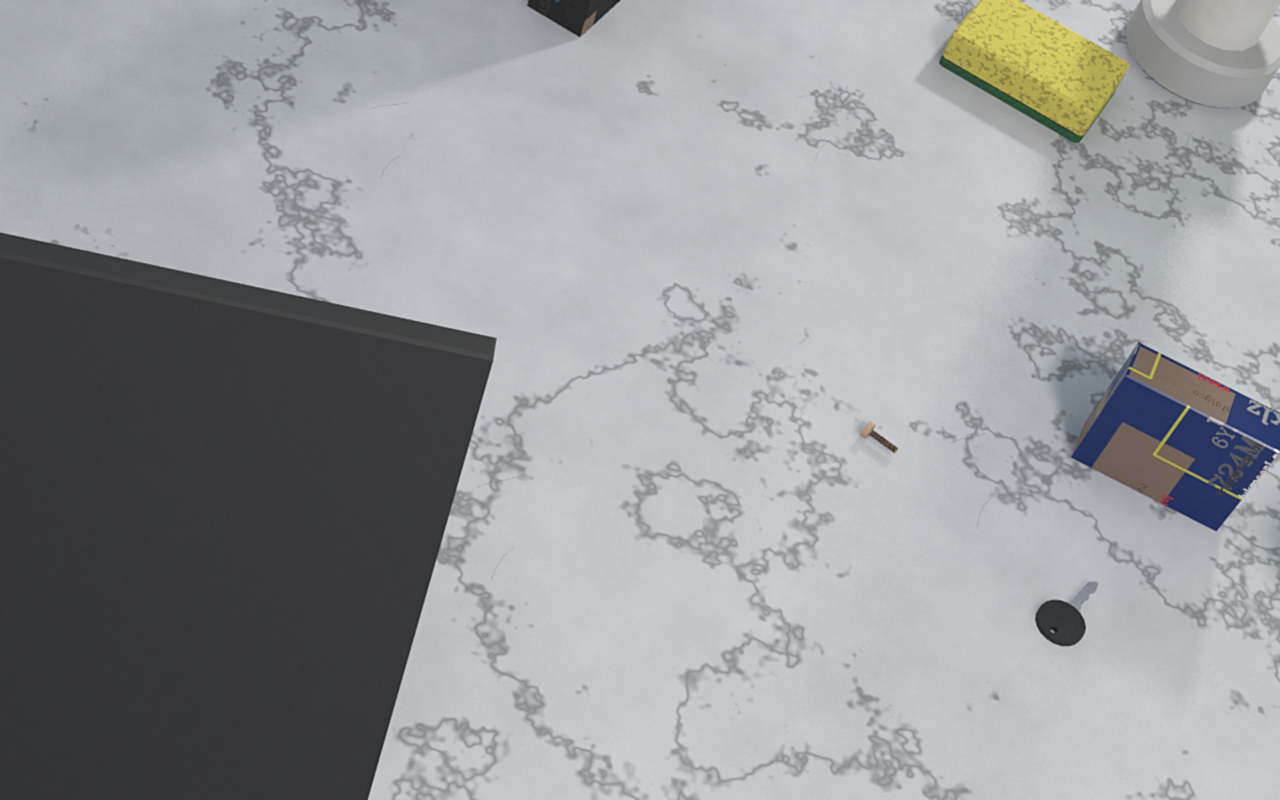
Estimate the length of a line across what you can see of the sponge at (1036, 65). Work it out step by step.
Real span ≈ 10.6 cm
Endpoints: (961, 22), (1105, 105)
Span in pixels = sqrt((1105 - 961)^2 + (105 - 22)^2) = 166 px
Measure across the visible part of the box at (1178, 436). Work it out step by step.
Real span ≈ 9.2 cm
Endpoints: (1101, 398), (1259, 477)
Span in pixels = sqrt((1259 - 1101)^2 + (477 - 398)^2) = 177 px
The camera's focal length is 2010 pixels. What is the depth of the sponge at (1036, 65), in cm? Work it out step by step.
Depth = focal length * real span / span in pixels = 2010 * 10.6 / 166 = 128.3 cm
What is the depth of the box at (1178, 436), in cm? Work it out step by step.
Depth = focal length * real span / span in pixels = 2010 * 9.2 / 177 = 104.5 cm
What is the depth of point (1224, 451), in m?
1.06
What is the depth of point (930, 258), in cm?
118.2
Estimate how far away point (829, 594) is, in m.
1.01
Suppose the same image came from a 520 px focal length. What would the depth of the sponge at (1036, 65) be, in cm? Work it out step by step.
Depth = focal length * real span / span in pixels = 520 * 10.6 / 166 = 33.2 cm
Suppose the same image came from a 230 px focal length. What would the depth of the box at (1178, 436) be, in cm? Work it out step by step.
Depth = focal length * real span / span in pixels = 230 * 9.2 / 177 = 12.0 cm
